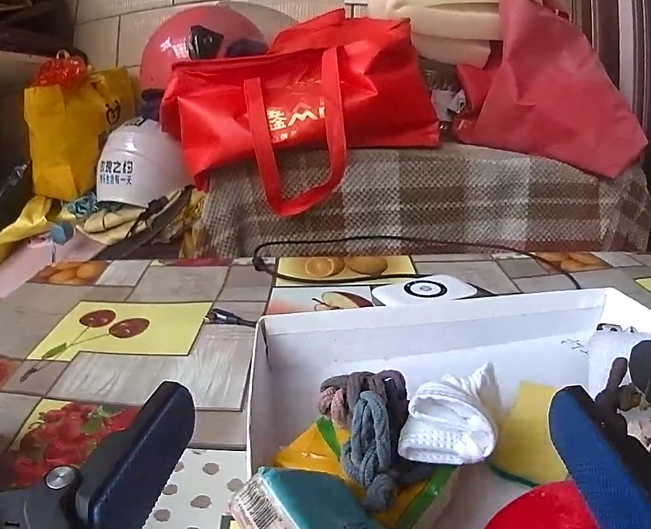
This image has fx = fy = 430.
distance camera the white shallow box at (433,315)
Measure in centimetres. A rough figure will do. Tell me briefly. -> Roughly 29 centimeters from the viewpoint.
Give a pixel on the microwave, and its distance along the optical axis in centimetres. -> I don't see any microwave in this image.
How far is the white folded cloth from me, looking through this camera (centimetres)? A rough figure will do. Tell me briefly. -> About 16 centimeters from the camera.
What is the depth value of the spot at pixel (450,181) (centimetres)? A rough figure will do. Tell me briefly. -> Roughly 59 centimeters from the viewpoint.
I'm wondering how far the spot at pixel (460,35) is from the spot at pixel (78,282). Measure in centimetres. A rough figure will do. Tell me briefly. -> roughly 68 centimeters
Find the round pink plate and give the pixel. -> I can't see the round pink plate here.
